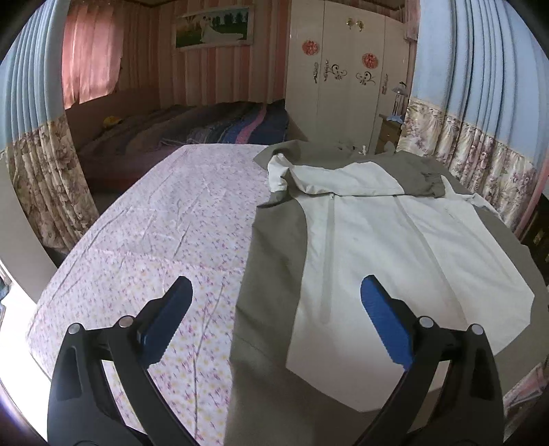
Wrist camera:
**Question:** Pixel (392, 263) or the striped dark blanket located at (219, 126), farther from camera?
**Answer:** The striped dark blanket located at (219, 126)

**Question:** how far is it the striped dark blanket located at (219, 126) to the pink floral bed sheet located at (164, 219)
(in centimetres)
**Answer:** About 144 centimeters

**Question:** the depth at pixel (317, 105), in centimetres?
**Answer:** About 237 centimeters

